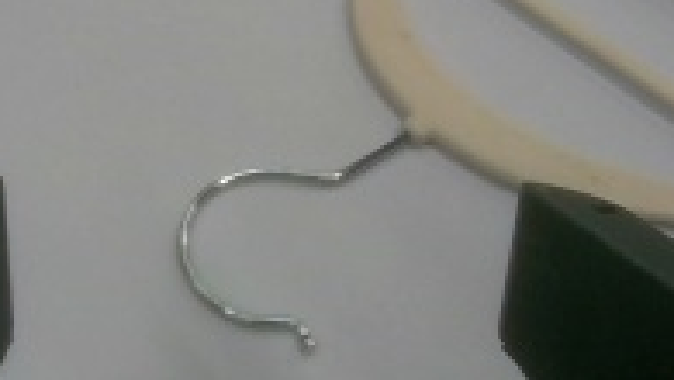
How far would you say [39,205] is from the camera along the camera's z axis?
189 millimetres

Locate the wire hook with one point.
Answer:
(188, 243)

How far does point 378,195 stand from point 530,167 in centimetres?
4.2

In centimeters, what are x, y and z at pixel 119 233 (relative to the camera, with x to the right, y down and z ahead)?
(-5.6, 1.1, 18.7)

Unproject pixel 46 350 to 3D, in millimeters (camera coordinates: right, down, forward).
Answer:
(-67, 38, 166)

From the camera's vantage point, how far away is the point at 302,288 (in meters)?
0.186

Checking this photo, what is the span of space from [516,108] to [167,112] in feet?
0.333

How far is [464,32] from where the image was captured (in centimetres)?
25.0

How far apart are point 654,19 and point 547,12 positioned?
3.4 centimetres

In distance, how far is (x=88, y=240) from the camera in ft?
0.606

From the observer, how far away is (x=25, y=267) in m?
0.178

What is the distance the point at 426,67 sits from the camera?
0.766 feet

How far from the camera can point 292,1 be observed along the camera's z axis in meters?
0.248

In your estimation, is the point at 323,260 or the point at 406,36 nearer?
the point at 323,260

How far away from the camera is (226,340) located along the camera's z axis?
17.4 cm

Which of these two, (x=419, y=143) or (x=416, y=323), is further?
(x=419, y=143)

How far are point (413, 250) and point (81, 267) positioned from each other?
8.4cm

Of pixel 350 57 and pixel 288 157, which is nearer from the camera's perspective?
pixel 288 157
